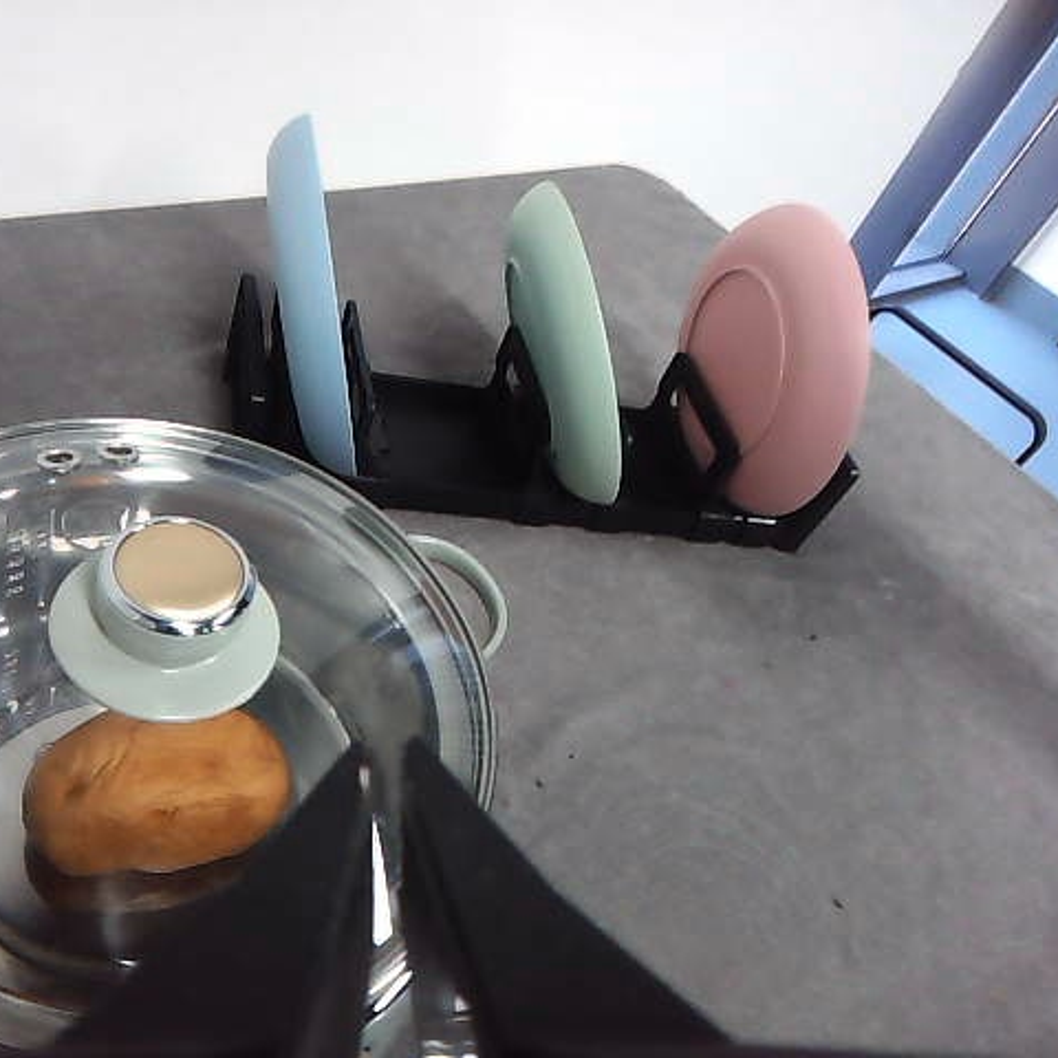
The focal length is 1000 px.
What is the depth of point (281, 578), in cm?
43.4
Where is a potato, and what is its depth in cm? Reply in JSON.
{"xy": [124, 794], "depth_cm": 34.9}
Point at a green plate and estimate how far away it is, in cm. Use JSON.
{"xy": [552, 287], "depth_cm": 53.9}
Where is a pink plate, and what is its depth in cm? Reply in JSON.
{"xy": [776, 336], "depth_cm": 60.1}
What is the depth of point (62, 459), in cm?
37.8
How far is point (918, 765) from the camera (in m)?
0.608
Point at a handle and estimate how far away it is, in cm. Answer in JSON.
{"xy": [433, 549], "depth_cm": 44.0}
